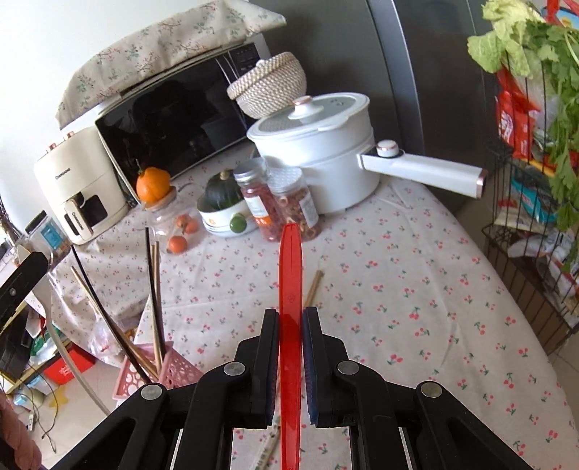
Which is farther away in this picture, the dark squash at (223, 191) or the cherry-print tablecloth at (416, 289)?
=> The dark squash
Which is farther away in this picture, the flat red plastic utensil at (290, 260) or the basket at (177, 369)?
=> The basket
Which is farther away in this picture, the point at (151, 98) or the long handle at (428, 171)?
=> The point at (151, 98)
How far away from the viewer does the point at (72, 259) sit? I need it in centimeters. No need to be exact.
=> 60 cm
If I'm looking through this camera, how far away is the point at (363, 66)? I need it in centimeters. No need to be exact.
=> 55 cm
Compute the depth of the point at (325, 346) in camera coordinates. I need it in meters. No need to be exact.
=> 0.08 m
